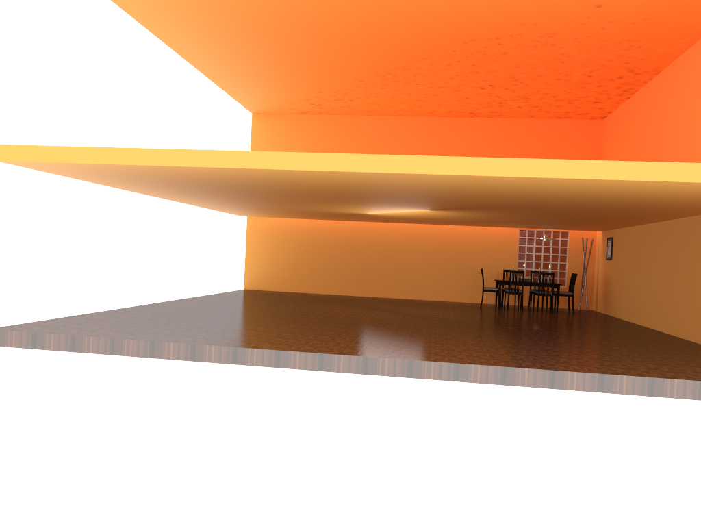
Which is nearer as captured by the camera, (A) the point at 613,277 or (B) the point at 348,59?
(B) the point at 348,59

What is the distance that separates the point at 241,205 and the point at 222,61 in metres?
2.52

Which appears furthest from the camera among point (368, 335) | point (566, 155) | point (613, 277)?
point (566, 155)

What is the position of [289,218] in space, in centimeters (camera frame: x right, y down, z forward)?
(-143, -104, 1434)

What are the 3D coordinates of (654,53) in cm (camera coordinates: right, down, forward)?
(456, -315, 910)

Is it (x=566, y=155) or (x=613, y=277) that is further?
(x=566, y=155)

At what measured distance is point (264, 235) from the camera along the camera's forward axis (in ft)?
47.3

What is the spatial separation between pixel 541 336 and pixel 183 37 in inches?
273

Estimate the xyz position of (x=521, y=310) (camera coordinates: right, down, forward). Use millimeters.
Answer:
(3443, 959, 12239)

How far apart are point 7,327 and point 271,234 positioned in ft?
27.2

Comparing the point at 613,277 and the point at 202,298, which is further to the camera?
the point at 613,277

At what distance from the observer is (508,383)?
5.48 meters

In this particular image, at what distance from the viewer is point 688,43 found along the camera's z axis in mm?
8652

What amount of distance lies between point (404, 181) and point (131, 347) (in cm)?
319

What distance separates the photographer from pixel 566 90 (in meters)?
11.2

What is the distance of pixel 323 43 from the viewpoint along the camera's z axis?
940 centimetres

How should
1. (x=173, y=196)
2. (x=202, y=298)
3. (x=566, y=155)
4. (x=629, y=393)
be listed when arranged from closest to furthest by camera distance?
(x=629, y=393) → (x=173, y=196) → (x=202, y=298) → (x=566, y=155)

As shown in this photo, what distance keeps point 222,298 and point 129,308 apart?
281cm

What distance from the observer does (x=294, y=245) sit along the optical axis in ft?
47.0

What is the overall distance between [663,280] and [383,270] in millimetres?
6193

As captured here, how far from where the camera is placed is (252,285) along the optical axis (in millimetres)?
14474

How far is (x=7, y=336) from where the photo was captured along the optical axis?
242 inches

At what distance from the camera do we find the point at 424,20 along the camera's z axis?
829 centimetres
